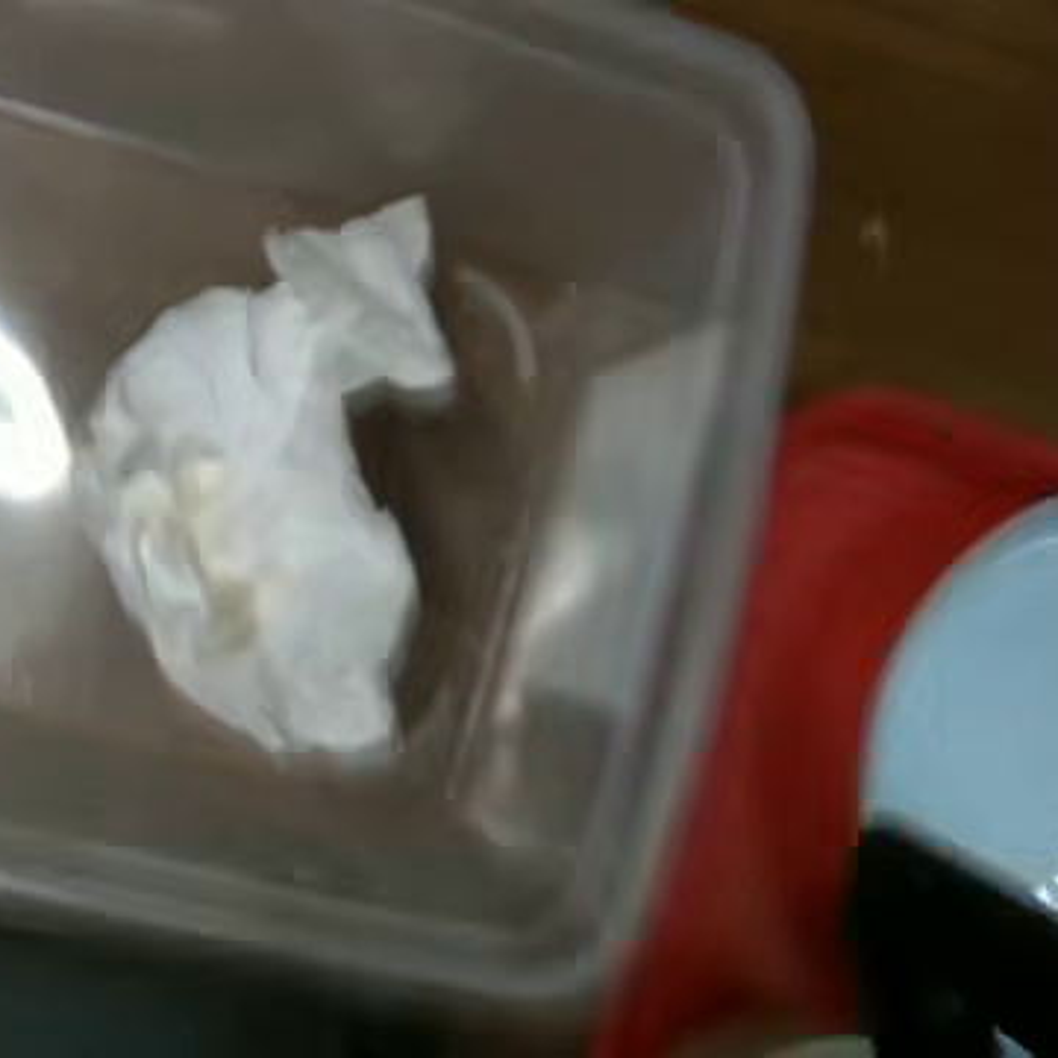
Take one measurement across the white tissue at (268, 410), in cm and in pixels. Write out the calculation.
Real size ≈ 10.2 cm
Endpoints: (221, 718), (296, 230)
Size in pixels = √((296 - 221)² + (718 - 230)²) = 494 px
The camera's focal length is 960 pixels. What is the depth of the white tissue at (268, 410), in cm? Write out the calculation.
Depth = focal length × real size / size in pixels = 960 × 10.2 / 494 = 19.8 cm
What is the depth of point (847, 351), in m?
0.280
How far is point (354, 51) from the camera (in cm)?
19.6
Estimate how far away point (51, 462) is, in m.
0.249
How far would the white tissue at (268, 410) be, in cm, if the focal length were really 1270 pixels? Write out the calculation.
Depth = focal length × real size / size in pixels = 1270 × 10.2 / 494 = 26.2 cm
